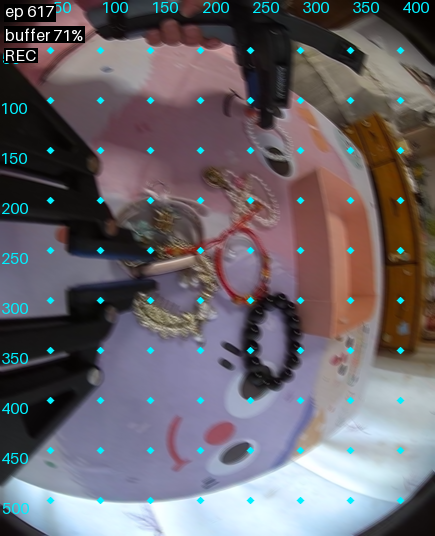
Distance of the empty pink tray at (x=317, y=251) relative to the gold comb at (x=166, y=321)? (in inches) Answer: 5.9
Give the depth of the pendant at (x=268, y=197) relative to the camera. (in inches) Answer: 7.7
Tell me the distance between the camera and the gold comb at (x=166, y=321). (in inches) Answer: 5.7
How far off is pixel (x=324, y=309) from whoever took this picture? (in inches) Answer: 6.5
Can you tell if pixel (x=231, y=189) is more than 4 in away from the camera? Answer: Yes
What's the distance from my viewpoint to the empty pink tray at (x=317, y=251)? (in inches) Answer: 6.9
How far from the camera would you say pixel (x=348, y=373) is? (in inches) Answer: 10.0
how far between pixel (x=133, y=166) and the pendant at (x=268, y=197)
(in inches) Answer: 5.3
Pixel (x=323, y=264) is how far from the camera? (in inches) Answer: 6.7
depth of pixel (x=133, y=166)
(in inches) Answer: 5.7
